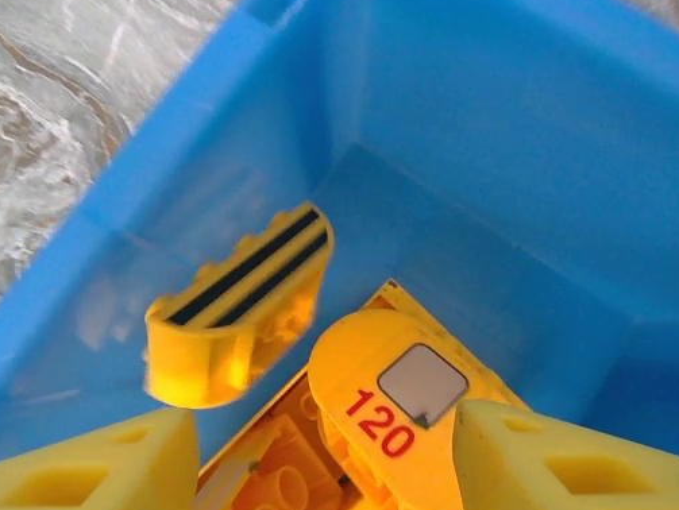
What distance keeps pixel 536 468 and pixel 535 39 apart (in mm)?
78

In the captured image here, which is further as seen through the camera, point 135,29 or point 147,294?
point 135,29

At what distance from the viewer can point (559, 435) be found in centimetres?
7.8

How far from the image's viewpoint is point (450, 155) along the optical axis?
0.545ft

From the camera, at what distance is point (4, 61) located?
0.214 metres

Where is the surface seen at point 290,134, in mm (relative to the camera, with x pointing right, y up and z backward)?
(-13, 32, -137)

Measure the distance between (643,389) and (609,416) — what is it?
1.5cm

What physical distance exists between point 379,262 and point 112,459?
0.139 meters

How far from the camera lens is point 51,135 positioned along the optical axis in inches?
8.24

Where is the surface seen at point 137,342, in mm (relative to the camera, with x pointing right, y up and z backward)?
(-50, -22, -130)

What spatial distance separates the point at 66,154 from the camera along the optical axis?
208 mm

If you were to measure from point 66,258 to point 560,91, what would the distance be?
103 millimetres

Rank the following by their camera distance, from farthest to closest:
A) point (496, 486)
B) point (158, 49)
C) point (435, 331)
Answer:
1. point (158, 49)
2. point (435, 331)
3. point (496, 486)

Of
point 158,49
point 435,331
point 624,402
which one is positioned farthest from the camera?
point 158,49

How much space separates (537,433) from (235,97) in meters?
0.076

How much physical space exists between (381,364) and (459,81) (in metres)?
0.076

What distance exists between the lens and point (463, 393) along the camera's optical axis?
14.0 centimetres

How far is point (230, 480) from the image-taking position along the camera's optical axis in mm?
138

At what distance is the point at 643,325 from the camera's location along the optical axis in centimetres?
18.9

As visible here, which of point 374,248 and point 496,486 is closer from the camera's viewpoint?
point 496,486

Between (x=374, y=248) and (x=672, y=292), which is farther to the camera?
(x=374, y=248)

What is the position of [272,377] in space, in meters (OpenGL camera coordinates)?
(-0.025, -0.044, -0.192)

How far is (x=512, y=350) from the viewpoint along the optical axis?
0.195m
